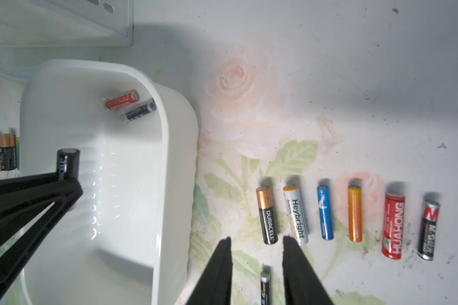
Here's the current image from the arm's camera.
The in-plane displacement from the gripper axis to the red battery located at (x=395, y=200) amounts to 113 millimetres right and 30 millimetres down.
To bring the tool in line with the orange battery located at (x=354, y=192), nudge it right.
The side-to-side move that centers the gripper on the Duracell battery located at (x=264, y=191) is 11 millimetres right.
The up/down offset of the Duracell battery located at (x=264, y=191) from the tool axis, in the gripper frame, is 44 millimetres down.
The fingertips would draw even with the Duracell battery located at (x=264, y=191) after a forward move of 81 millimetres.
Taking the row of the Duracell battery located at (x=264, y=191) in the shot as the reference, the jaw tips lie below it.
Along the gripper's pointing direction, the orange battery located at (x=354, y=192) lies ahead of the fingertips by 68 millimetres.
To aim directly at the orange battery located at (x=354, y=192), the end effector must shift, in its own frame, down.
